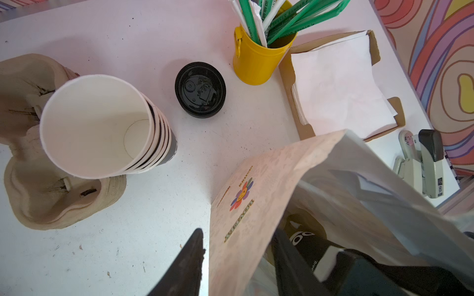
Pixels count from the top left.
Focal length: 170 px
Query: Horizontal direction for moving the stapler to the black lid? (left/right)
Result: left
Query: Robot gripper fingers open to 6 cm: is the black lid narrow enough to fit between them?
Result: no
Query: If you start at the stapler and move toward the black lid in the picture, do you go down or up?
Result: up
